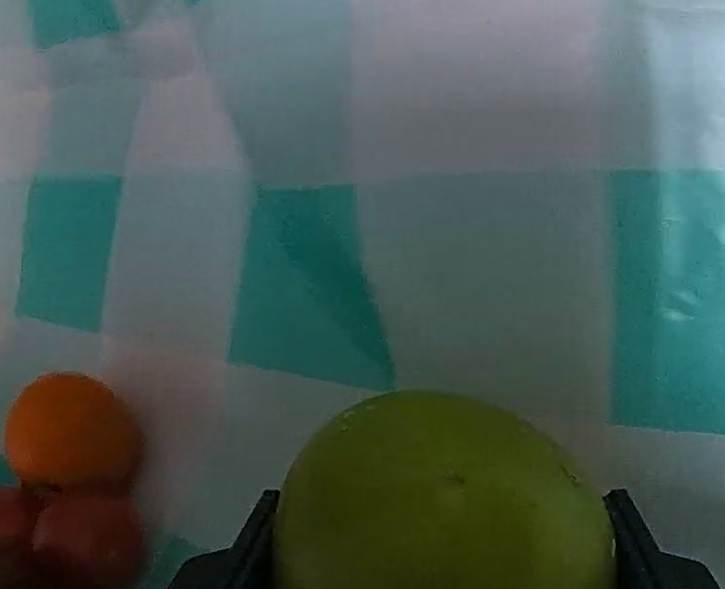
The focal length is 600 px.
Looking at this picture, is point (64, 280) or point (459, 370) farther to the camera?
point (64, 280)

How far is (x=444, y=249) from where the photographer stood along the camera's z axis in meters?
0.136

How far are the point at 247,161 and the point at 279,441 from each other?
0.268 ft

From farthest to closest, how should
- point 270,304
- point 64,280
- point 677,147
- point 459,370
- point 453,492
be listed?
point 64,280, point 270,304, point 459,370, point 677,147, point 453,492

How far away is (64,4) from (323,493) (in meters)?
0.202

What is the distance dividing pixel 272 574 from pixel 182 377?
0.103 metres

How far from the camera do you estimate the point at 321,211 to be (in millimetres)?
154

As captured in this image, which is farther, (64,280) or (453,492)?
(64,280)

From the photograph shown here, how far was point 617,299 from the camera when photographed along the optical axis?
11.9cm

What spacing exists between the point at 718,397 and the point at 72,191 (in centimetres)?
22.0

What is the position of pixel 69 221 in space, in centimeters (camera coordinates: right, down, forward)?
(-11.2, -3.0, 21.1)

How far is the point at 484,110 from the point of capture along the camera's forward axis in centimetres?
12.5

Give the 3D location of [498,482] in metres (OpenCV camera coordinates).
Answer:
(0.020, 0.028, 0.085)

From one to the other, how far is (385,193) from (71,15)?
0.149m

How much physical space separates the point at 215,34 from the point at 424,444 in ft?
0.431

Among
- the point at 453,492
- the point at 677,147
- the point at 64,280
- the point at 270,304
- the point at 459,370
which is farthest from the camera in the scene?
the point at 64,280

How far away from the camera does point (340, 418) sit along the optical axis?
0.328ft

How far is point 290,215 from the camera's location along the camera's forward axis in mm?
166

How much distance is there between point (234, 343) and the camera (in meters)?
0.181

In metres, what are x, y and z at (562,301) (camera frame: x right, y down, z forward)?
(0.043, 0.001, 0.125)

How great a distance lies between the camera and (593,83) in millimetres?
112

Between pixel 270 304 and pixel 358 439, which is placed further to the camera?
pixel 270 304

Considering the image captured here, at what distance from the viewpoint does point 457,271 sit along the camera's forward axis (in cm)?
13.6
